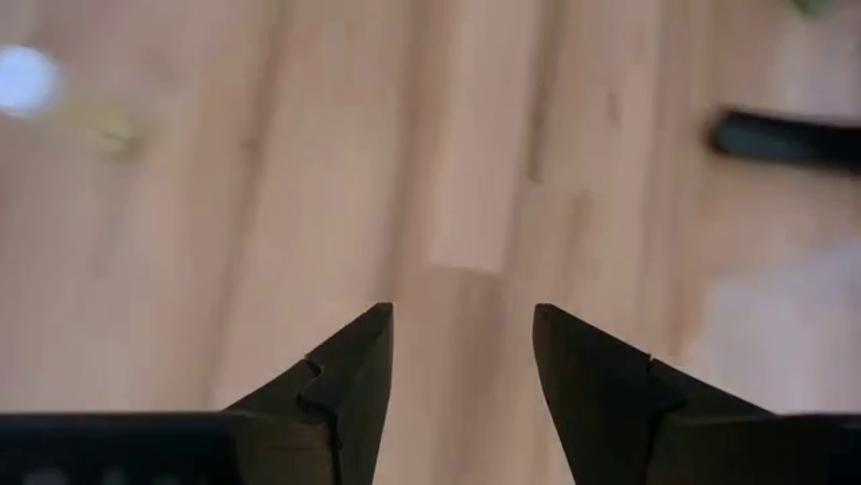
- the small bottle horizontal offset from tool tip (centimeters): 16.3 left
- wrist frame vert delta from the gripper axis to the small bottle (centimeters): 4.9 up
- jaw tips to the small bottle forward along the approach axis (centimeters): 8.4
